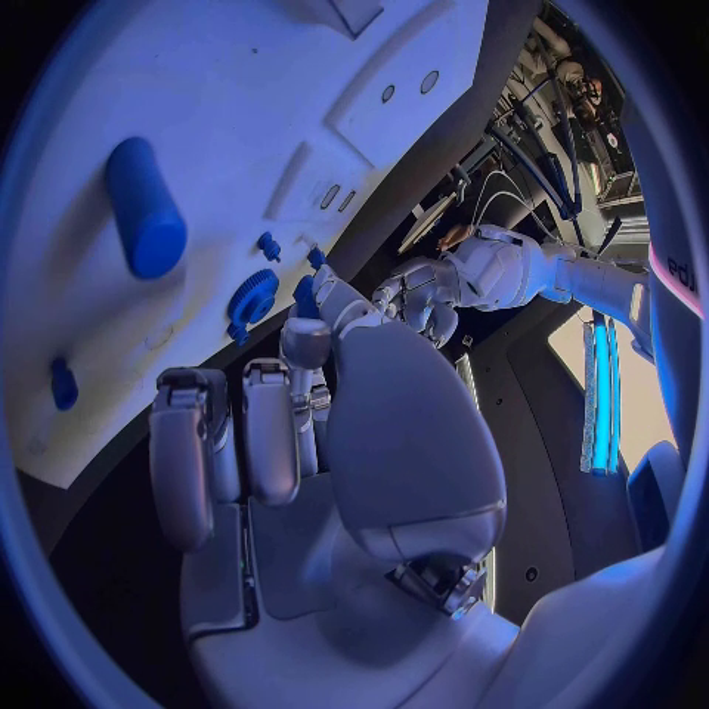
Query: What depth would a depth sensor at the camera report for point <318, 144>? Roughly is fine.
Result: 4 inches.
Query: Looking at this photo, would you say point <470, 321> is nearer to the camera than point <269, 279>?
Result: No.
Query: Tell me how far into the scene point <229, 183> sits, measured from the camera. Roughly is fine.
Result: 3 inches.
